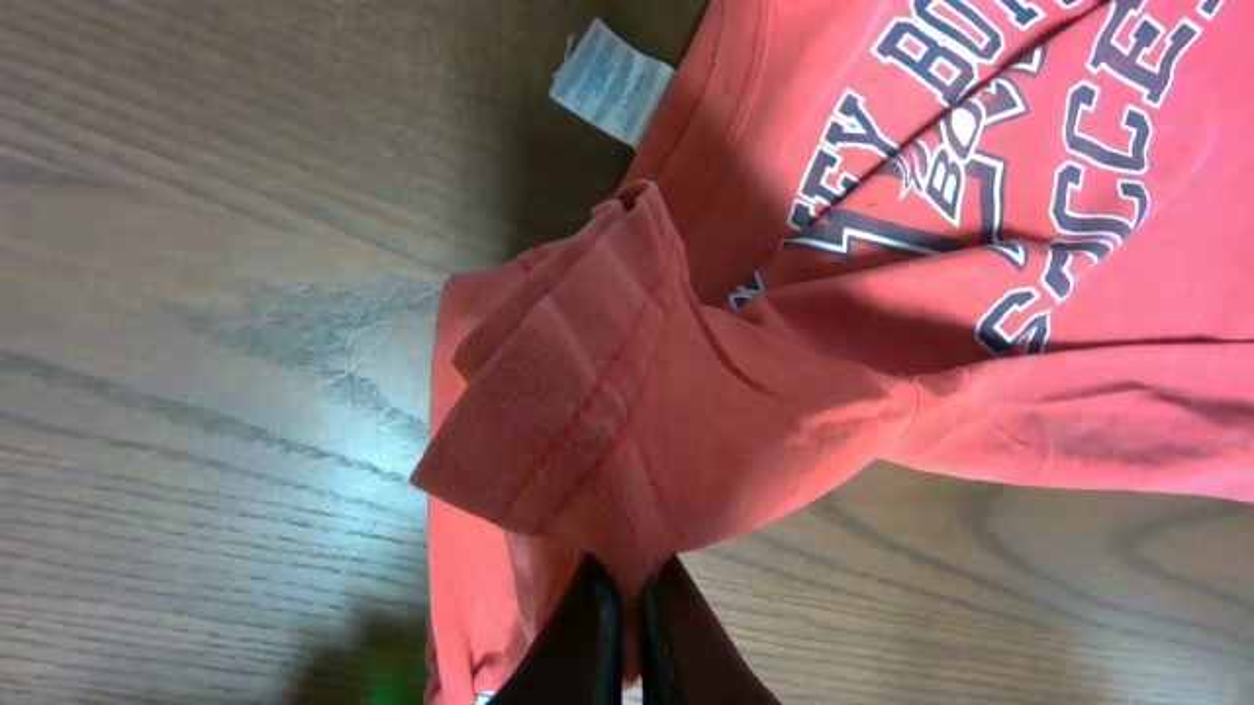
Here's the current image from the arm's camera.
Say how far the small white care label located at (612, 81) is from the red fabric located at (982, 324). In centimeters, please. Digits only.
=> 18.6
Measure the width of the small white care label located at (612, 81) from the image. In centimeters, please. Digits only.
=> 3.6
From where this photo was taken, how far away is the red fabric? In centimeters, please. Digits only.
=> 27.3
